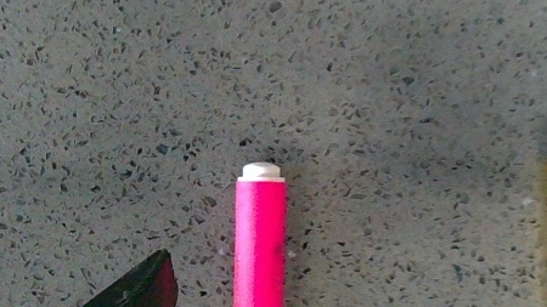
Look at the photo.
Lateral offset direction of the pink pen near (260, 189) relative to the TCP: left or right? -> Left
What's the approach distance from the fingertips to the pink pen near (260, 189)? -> Around 43 millimeters
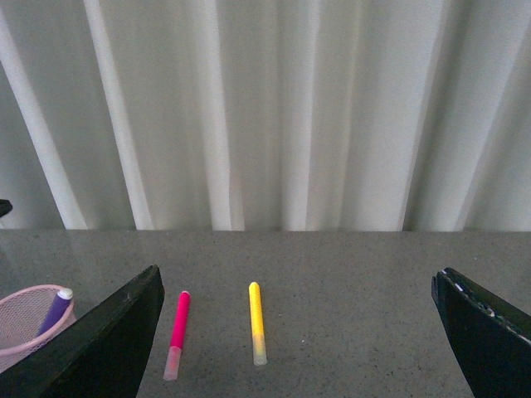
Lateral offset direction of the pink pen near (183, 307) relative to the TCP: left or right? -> Left
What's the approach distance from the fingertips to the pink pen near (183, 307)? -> Around 251 millimeters
